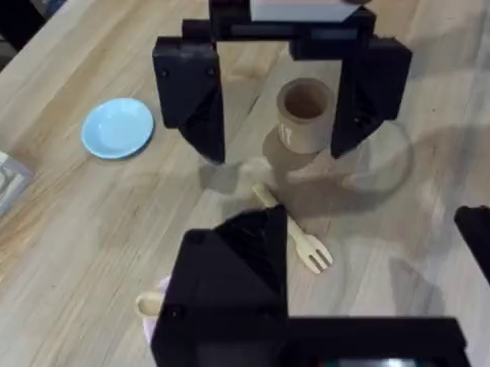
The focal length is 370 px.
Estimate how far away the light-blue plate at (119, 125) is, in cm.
39.5
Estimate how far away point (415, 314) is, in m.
0.338
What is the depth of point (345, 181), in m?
0.393
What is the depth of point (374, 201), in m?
0.384
